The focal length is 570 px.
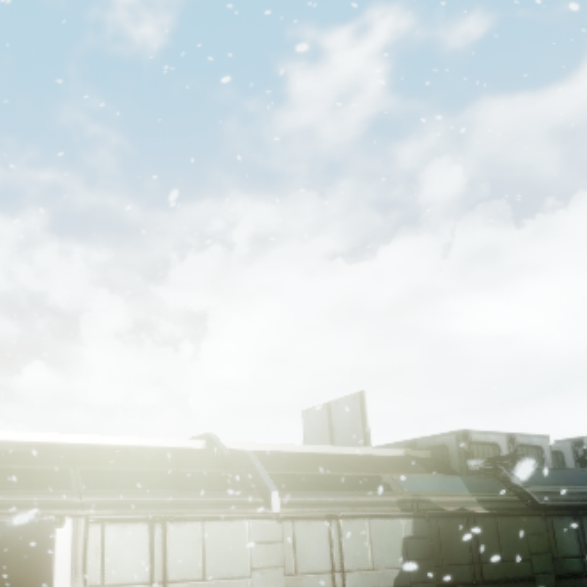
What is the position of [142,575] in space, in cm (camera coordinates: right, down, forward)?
(-239, 457, 822)

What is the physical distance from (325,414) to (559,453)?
744 cm

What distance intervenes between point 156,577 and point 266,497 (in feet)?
9.20

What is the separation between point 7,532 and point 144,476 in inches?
265

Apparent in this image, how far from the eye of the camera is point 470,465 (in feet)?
52.5

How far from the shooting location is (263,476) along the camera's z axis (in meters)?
10.8

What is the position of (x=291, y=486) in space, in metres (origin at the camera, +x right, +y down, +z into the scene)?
(-0.08, 6.01, 16.79)

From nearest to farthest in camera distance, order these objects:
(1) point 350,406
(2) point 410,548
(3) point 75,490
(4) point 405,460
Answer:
(3) point 75,490 → (2) point 410,548 → (4) point 405,460 → (1) point 350,406

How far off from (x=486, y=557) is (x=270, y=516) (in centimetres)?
545

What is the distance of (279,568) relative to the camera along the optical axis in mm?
9604

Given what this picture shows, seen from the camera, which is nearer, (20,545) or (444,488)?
(20,545)

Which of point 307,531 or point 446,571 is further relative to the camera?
point 446,571

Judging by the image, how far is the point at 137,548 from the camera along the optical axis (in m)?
8.34

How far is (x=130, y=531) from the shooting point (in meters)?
8.38

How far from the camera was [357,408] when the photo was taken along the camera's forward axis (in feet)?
65.1

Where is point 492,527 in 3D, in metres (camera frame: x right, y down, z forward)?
(4.29, 5.30, 12.81)

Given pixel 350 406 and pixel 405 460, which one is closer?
pixel 405 460

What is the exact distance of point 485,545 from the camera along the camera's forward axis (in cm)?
1251

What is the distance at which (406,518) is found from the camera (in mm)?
11607

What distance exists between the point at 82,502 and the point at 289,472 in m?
4.69

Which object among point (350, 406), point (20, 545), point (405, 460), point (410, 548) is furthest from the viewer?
point (350, 406)

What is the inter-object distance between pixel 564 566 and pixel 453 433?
4129 millimetres

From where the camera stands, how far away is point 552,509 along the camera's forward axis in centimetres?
1453
